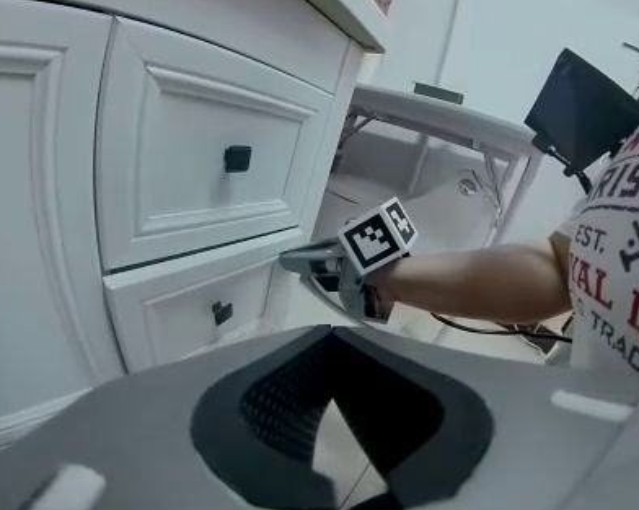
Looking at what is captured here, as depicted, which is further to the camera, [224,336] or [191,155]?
[224,336]

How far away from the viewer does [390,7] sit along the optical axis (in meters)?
0.895

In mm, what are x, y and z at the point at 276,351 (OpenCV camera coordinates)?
(-16, 36, 90)

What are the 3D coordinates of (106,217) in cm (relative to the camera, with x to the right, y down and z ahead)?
(-19.0, -2.5, 18.0)

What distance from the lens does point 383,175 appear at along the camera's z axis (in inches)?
47.73

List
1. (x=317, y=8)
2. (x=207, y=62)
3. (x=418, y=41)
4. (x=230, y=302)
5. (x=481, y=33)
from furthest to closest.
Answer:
(x=418, y=41), (x=481, y=33), (x=230, y=302), (x=317, y=8), (x=207, y=62)

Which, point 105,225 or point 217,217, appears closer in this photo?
point 105,225

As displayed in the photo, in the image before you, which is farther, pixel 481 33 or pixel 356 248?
pixel 481 33

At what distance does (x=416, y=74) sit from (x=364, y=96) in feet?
2.200

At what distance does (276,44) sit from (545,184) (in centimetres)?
120.9

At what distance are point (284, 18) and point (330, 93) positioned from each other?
0.442ft

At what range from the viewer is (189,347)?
344 mm

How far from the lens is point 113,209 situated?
0.182m

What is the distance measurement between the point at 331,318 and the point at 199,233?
70.0cm

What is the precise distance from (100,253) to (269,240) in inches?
9.10

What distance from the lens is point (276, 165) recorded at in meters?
0.317

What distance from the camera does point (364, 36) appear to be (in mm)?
269

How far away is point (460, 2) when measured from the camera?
70.2cm

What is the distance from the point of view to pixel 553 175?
0.783 m

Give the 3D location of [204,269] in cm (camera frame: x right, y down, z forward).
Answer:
(-14.6, 2.2, 30.3)

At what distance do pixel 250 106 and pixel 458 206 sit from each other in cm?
60.5

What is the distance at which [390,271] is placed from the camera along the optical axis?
1.001 ft

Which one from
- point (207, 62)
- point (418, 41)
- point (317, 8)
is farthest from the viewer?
point (418, 41)
